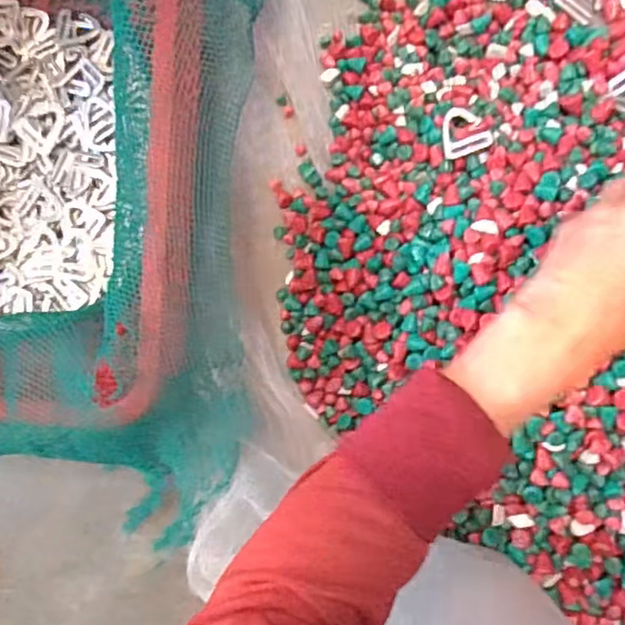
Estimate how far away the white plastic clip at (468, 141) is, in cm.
46.2
